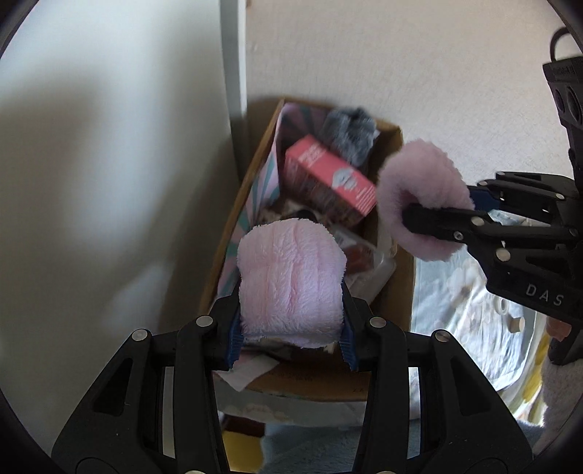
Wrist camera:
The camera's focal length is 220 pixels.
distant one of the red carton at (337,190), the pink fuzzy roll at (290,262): The red carton.
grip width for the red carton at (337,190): 6.5 cm.
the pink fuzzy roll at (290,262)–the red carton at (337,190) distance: 15.2 cm.
